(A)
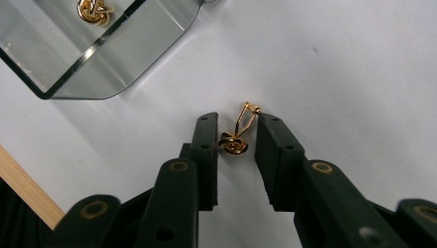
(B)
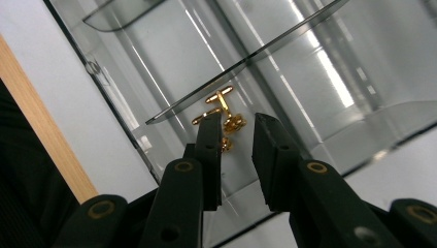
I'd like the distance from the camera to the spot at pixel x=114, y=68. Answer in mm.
130 mm
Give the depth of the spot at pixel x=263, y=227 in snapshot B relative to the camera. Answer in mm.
135 mm
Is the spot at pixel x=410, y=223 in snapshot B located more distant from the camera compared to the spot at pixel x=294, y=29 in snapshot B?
no
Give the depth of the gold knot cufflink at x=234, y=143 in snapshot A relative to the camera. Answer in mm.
90 mm
